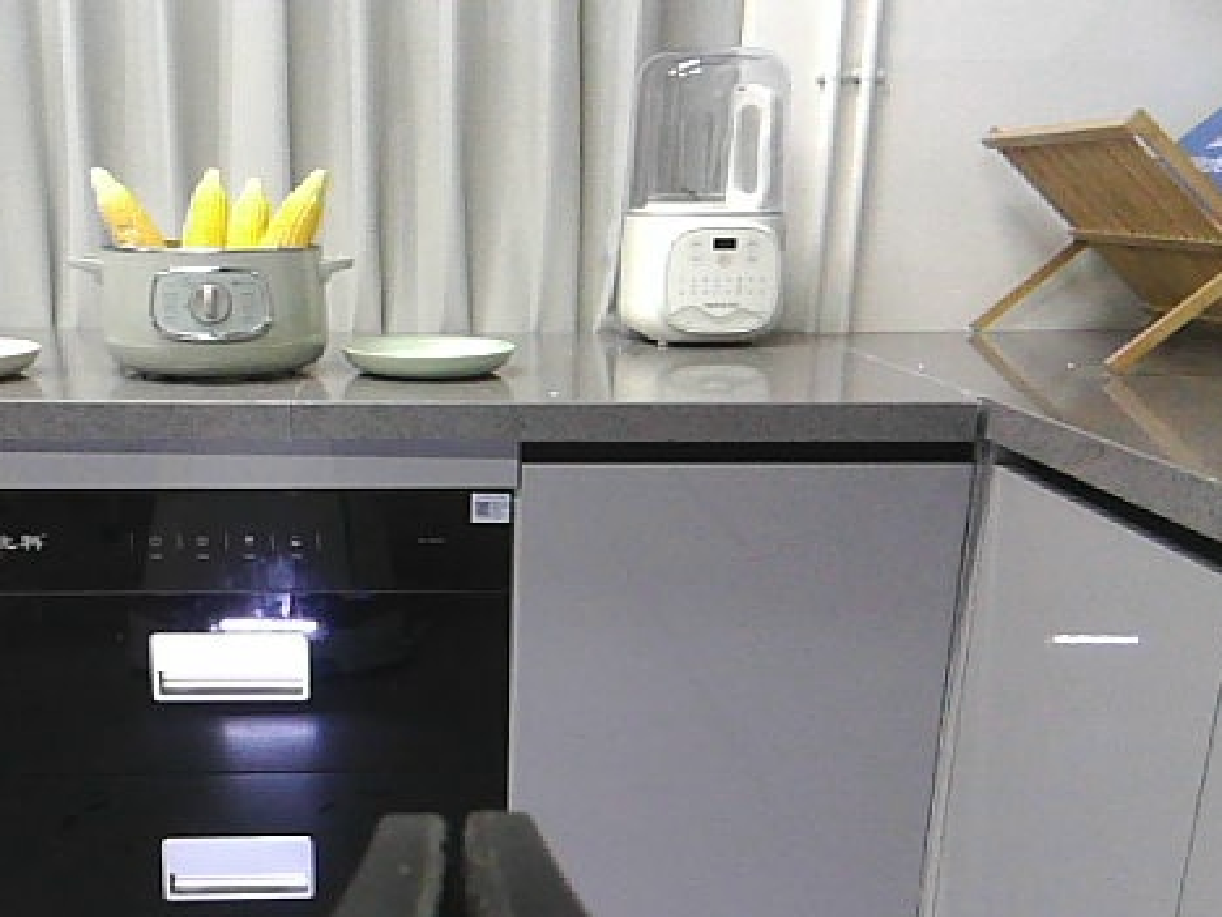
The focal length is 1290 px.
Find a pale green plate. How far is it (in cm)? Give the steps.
Pixel: (432, 356)
Edge pixels: (345, 357), (510, 357)
Apparent size = 510 - 345 = 165 px
Real size ~ 17.7 cm
Distance from the camera = focal length * real size / apparent size = 1290 * 17.7 / 165 = 138.4 cm
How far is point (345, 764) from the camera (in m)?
1.38
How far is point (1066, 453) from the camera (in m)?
1.11
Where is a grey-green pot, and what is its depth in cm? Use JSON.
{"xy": [212, 317], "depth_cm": 130.7}
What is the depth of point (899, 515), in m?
1.31
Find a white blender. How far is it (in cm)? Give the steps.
Pixel: (706, 210)
Edge pixels: (629, 195), (783, 196)
Apparent size = sqrt((783 - 629)**2 + (196 - 195)**2) = 154 px
Real size ~ 21.4 cm
Distance from the camera = focal length * real size / apparent size = 1290 * 21.4 / 154 = 179.3 cm
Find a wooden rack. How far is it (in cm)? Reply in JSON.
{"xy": [1142, 220], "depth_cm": 153.8}
